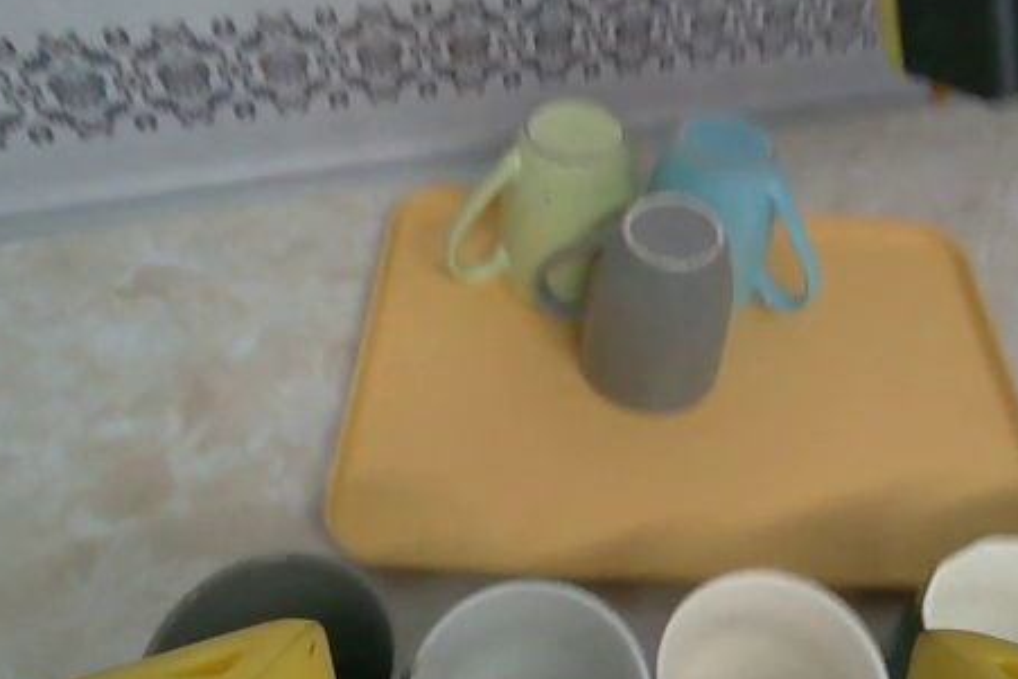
Question: Camera-to-pale mug seen at (567, 174) range? Round it.
Answer: The depth is 47 centimeters.

Question: Does the pale mug seen at (567, 174) fit in 4 centimeters of space side to side? (yes/no)
Answer: no

Question: how long the pale mug seen at (567, 174) is? Round it.
Answer: I'd say 13 centimeters.

Question: camera to the blue mug seen at (723, 163) distance pls
Round it.
Answer: I'd say 48 centimeters.

